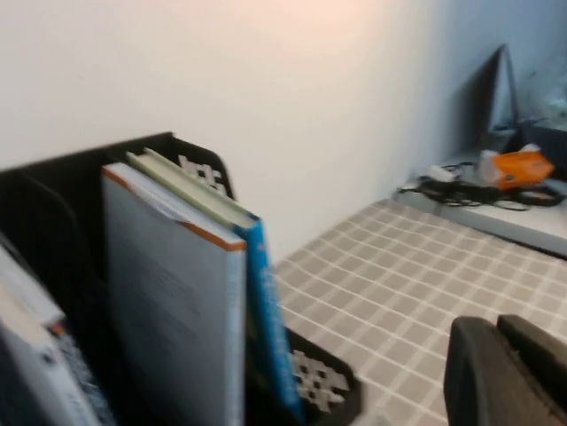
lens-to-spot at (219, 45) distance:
620 mm
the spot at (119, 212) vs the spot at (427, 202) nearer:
The spot at (119, 212)
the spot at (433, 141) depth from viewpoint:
1190 mm
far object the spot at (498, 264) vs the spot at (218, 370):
The spot at (498, 264)
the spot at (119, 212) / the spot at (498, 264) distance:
700 mm
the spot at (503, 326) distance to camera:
105 mm
